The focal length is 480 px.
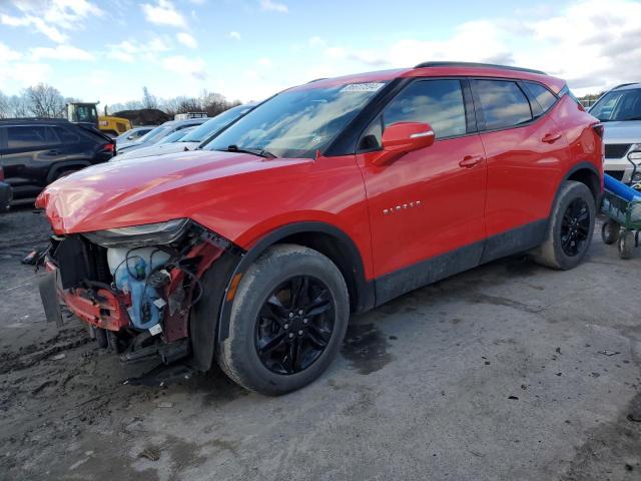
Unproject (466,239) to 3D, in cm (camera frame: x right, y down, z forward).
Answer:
(110, 0, 361)

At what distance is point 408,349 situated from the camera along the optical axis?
10.7 ft

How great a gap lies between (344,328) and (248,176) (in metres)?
1.10

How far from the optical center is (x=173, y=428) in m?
2.51

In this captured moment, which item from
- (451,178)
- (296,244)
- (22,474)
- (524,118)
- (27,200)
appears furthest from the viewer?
(27,200)

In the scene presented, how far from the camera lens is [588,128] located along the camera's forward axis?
4480 millimetres

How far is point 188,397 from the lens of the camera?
110 inches

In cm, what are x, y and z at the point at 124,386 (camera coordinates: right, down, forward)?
(-120, 89, 292)

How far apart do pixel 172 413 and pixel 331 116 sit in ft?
6.79

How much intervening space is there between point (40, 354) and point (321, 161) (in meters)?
2.41

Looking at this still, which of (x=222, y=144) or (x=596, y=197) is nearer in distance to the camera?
(x=222, y=144)

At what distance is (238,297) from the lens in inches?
97.7

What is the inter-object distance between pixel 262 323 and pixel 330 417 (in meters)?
0.61

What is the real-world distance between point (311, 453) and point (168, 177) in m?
1.56

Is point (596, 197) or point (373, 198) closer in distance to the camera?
point (373, 198)

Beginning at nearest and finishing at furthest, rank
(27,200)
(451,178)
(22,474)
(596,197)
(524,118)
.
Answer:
(22,474), (451,178), (524,118), (596,197), (27,200)

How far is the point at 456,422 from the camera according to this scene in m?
2.45

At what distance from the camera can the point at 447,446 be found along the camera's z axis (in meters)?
2.27

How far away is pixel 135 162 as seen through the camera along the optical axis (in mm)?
3037

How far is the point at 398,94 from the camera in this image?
322 centimetres

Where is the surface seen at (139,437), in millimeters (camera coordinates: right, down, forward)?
(-923, 1005, 2439)

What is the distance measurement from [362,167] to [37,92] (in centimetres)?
8839

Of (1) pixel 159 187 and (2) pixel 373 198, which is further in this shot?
(2) pixel 373 198
